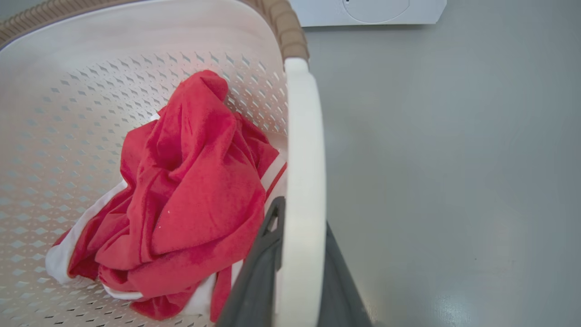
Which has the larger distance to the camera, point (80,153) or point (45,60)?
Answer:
Of point (80,153) and point (45,60), the one sitting further away is point (80,153).
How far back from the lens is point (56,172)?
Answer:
Along the camera's viewing axis, point (56,172) is 0.221 m out.
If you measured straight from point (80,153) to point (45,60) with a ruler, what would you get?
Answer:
The straight-line distance between point (80,153) and point (45,60) is 0.093 m.
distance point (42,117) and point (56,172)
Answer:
Going straight from point (42,117) to point (56,172) covers 0.056 m.
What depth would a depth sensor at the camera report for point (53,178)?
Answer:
Measured from the camera, point (53,178) is 0.219 m away.
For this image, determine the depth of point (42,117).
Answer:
Seen from the camera, point (42,117) lies at a depth of 0.205 m.
